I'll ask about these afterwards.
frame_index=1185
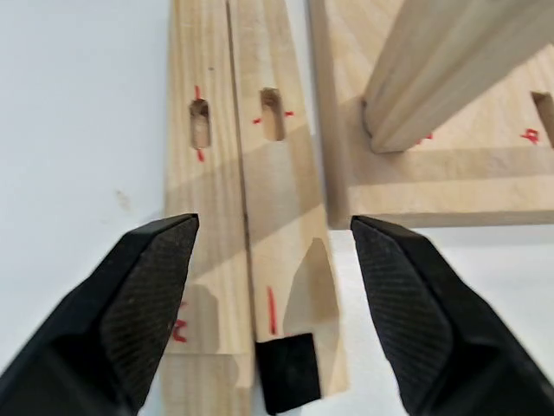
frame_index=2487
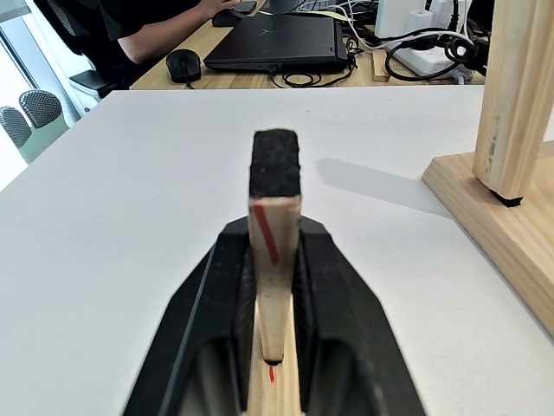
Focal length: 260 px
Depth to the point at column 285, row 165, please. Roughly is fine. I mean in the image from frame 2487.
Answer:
7 cm
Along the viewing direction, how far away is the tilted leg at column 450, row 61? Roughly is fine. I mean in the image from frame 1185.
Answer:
8 cm
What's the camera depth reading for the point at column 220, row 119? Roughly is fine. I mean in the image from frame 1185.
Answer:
13 cm
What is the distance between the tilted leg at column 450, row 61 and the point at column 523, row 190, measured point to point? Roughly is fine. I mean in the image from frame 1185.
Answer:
9 cm
